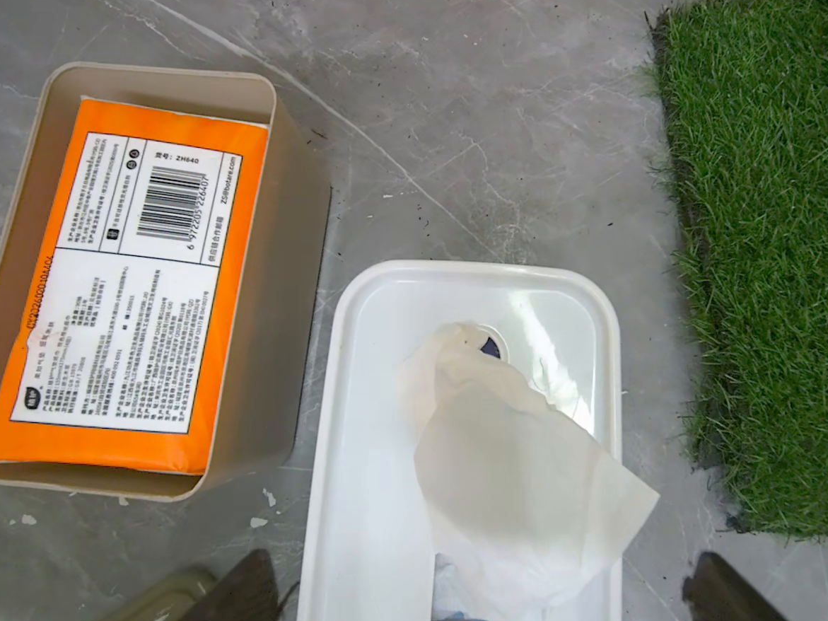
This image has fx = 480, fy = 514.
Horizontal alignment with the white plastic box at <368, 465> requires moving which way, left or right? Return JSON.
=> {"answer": "left"}
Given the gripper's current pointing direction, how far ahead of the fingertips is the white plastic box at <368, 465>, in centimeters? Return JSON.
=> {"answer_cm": 8.9}
